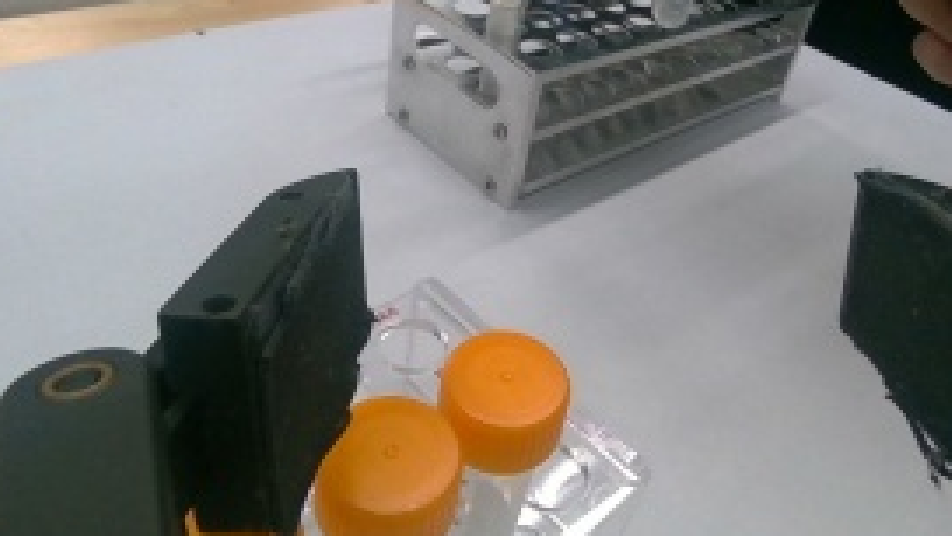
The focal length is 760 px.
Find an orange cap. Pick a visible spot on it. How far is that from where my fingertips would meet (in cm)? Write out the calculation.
Where the fingertips would meet: at (594, 223), depth: about 11.2 cm
Orange cap: at (505, 376), depth: about 12.0 cm
Ahead = object depth - fingertip depth = 12.0 - 11.2 = 0.8 cm
Right of the fingertips: about -1.3 cm
Down from the fingertips: about 2.4 cm
Straight-line distance = sqrt(ahead^2 + right^2 + down^2) = sqrt(0.8^2 + (-1.3)^2 + 2.4^2) = 2.8 cm
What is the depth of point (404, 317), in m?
0.198
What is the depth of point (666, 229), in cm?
36.8
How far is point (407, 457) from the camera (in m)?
0.105
